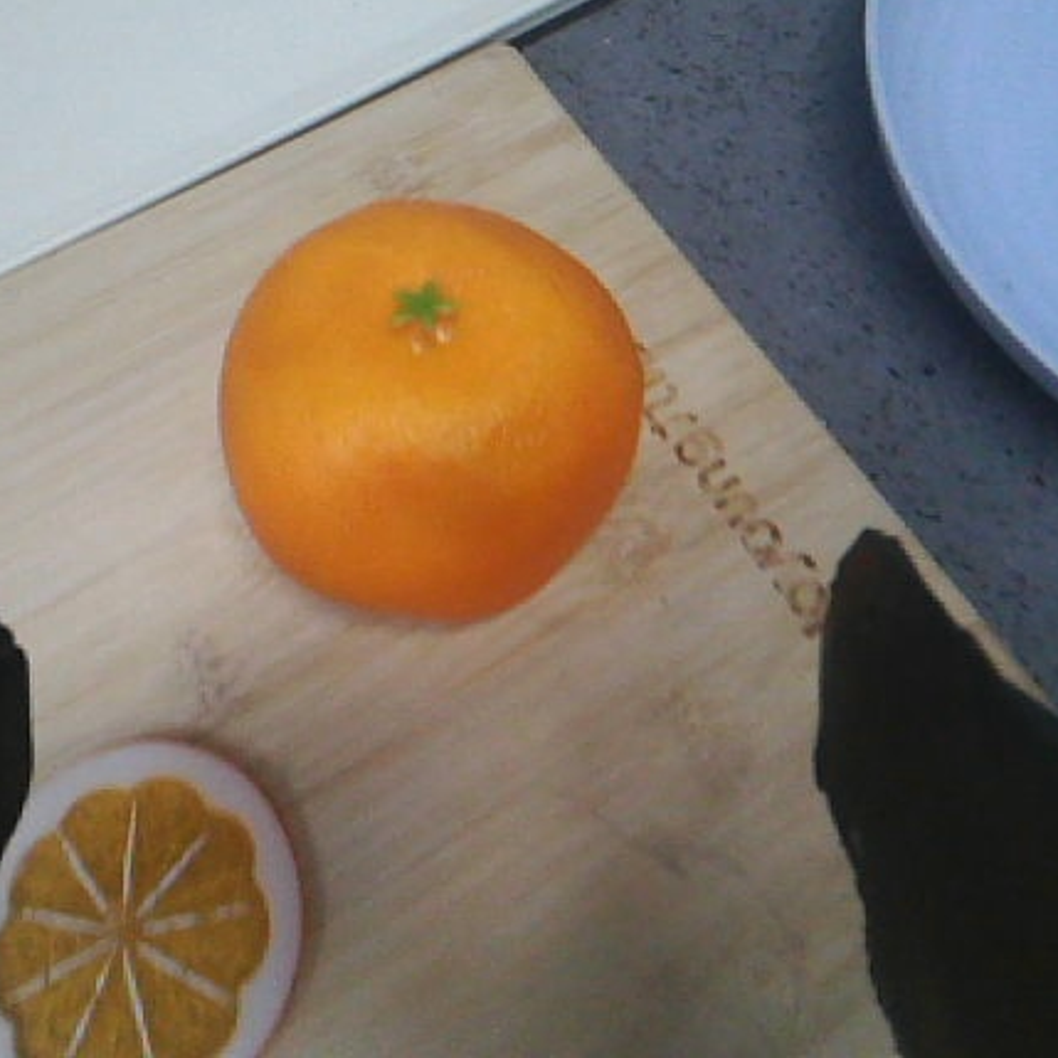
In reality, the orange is 72 millimeters wide.
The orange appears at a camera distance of 189 millimeters.
